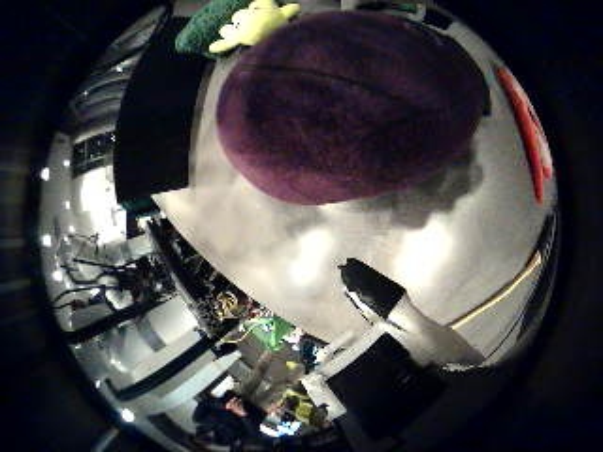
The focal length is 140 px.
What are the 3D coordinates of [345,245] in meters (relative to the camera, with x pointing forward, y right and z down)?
(0.114, 0.039, 0.019)

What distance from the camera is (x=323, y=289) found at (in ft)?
0.450

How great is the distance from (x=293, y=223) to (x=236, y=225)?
0.087m

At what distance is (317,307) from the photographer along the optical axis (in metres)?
0.148

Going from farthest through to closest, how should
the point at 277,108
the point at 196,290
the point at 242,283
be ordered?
the point at 196,290, the point at 242,283, the point at 277,108

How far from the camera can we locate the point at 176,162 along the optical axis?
0.185 meters

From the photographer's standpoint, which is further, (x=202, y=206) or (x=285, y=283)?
(x=202, y=206)

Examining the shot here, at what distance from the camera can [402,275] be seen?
0.316ft

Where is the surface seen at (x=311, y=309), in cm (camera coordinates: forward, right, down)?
(15.3, 1.5, 10.4)

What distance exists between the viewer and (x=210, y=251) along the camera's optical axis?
0.790 feet

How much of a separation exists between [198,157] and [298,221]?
0.201 m

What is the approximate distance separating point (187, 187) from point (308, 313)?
30.1cm

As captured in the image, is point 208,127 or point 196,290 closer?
point 208,127

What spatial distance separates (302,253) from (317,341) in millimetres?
1022

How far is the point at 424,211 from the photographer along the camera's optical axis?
0.259ft

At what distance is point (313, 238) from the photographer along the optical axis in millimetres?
127

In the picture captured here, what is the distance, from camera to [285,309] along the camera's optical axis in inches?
6.97

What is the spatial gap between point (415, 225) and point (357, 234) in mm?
45

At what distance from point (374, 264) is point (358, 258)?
0.014 metres

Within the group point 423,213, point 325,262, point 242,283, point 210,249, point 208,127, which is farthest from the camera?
point 210,249

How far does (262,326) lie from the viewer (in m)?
1.015

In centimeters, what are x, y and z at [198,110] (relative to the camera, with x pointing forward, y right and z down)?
(16.2, -16.8, -18.9)
